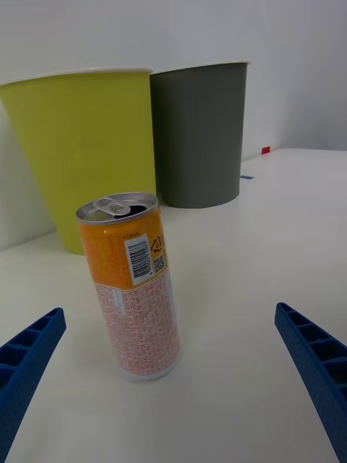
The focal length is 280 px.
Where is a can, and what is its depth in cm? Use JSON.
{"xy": [134, 289], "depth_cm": 17.5}
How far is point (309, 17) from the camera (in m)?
0.796
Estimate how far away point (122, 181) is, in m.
0.373
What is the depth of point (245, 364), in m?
0.213
